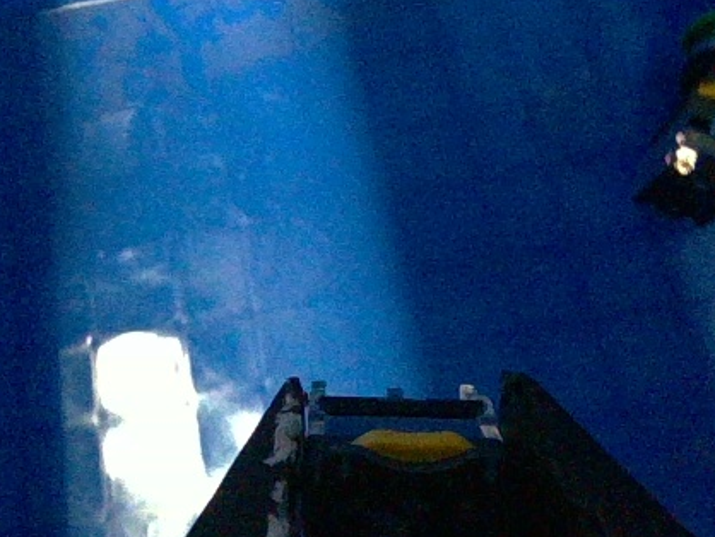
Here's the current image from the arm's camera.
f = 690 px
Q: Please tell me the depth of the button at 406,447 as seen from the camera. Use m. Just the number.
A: 0.084
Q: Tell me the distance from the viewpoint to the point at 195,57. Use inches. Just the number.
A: 11.7
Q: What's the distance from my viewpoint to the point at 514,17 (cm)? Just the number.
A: 30.1
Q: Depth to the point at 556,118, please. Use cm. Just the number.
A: 28.6
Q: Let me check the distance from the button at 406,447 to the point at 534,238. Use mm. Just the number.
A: 200
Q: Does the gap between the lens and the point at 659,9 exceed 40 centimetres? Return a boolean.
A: false
